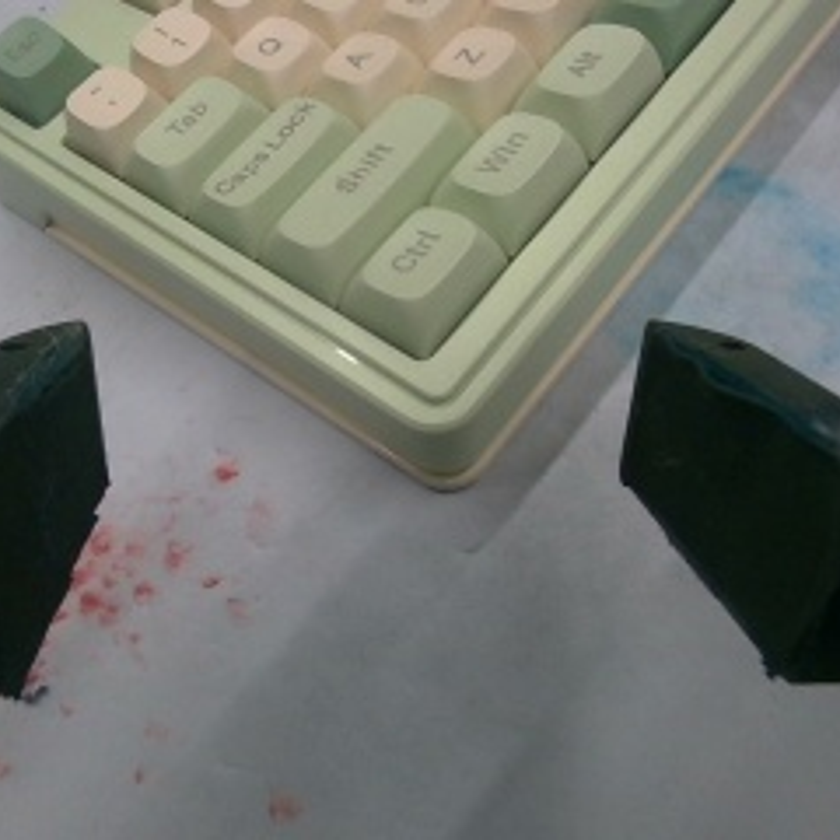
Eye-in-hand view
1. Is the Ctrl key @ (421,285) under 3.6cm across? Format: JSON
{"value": true}
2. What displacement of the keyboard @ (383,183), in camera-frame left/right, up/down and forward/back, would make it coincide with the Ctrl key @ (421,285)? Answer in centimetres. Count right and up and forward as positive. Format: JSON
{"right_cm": 0.5, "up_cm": -1.9, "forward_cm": -1.0}
